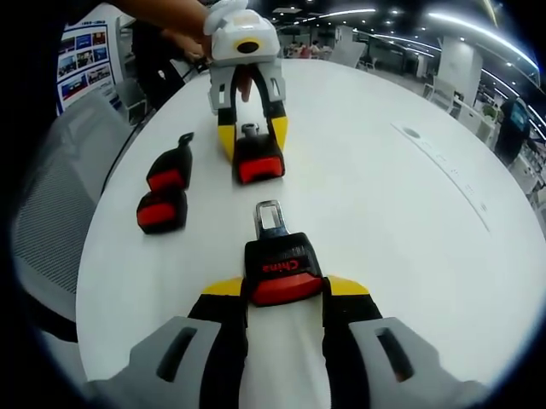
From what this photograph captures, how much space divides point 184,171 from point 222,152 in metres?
0.06

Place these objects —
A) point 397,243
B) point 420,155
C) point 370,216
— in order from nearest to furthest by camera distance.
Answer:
point 397,243 < point 370,216 < point 420,155

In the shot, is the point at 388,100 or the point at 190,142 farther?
the point at 388,100

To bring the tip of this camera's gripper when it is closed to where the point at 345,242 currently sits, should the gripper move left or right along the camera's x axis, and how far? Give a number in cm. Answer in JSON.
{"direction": "right", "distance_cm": 4.9}

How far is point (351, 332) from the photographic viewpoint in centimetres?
5.0

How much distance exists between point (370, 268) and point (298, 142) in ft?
0.60

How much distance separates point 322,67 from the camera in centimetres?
75.8

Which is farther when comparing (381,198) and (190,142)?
(190,142)

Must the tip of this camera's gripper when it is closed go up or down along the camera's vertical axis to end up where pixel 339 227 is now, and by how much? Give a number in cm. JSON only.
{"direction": "up", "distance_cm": 4.0}

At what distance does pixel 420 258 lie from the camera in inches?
4.63

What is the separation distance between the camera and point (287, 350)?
84 mm

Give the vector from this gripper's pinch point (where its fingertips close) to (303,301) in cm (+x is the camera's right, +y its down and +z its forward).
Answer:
(1.2, 0.5, -1.8)

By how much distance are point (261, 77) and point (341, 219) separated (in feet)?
0.63

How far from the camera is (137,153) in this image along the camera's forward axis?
0.846ft

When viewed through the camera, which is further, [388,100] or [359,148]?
[388,100]

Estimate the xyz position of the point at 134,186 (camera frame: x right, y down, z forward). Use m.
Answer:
(-0.205, -0.022, 0.193)

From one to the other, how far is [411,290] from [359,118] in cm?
31.7

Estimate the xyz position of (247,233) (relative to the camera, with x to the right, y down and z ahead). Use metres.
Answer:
(-0.026, 0.026, 0.144)

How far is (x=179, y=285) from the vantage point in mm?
113

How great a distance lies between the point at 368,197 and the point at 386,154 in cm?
10.6

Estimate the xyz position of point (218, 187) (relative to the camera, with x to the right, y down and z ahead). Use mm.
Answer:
(-64, -15, 182)

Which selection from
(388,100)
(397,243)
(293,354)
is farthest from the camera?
(388,100)

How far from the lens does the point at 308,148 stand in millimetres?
226

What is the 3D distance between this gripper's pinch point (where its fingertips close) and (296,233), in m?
0.04

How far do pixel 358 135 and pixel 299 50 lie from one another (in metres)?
4.77

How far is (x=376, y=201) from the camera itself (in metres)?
0.16

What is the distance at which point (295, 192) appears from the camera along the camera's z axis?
174 mm
